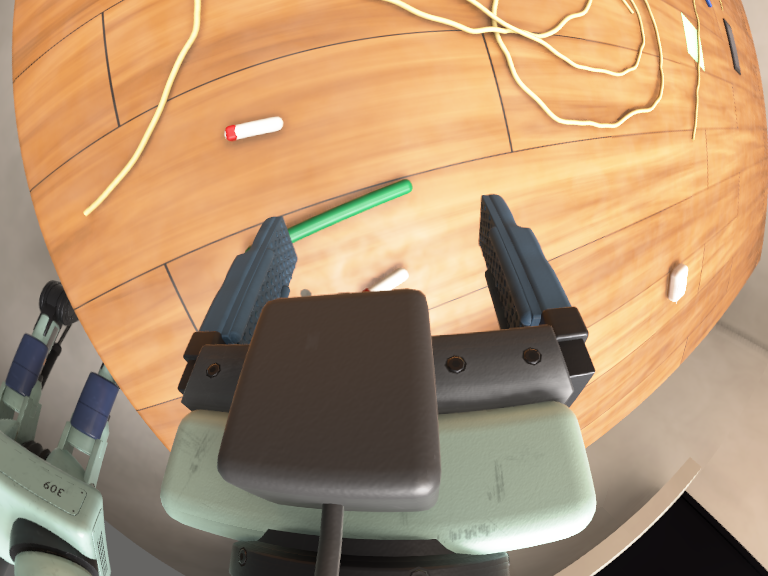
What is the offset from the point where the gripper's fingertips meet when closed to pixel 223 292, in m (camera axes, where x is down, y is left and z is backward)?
(0.031, 0.060, 0.043)

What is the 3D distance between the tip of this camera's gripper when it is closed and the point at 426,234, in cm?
12.0

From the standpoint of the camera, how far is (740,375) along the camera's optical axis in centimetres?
96.9

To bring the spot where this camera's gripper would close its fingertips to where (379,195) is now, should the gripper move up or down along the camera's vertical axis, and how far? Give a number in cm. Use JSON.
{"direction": "up", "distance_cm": 4.0}

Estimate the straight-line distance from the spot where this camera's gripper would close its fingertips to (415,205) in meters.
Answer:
0.112

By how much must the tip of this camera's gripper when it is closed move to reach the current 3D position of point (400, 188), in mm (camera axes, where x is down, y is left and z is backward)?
(-46, -13, -83)

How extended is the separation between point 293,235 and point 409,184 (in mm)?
96

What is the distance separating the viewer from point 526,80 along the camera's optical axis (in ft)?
0.795

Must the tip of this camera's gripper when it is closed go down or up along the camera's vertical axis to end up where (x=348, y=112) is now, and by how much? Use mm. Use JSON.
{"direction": "up", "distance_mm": 103}

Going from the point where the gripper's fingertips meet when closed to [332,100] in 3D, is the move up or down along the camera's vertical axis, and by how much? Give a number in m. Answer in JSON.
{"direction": "up", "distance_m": 0.111}

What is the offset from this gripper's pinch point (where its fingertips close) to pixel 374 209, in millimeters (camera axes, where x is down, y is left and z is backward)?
(-32, 7, -94)

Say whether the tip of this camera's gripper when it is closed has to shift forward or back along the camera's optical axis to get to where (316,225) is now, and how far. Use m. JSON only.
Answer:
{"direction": "forward", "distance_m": 0.076}

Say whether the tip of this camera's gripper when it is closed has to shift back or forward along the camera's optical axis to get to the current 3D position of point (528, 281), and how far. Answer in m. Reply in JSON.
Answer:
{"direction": "back", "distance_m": 0.058}

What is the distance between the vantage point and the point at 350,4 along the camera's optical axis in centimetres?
18.5

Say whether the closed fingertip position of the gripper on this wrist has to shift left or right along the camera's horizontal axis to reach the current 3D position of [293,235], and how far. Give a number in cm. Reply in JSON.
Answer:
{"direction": "left", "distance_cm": 6.6}

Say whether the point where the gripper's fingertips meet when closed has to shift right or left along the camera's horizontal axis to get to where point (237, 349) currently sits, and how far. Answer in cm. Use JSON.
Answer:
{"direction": "left", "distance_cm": 3.8}

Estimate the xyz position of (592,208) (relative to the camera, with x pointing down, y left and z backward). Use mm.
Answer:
(-91, -240, -311)

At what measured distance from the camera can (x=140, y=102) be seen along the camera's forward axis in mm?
169
